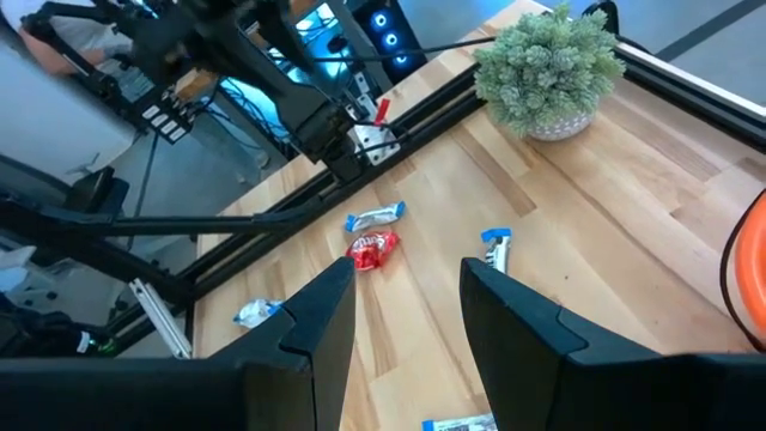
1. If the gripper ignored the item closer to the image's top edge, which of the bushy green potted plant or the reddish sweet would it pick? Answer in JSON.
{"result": "the reddish sweet"}
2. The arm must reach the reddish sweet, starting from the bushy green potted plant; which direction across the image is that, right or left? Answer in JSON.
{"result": "left"}
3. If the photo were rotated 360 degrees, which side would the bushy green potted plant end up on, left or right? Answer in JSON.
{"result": "right"}
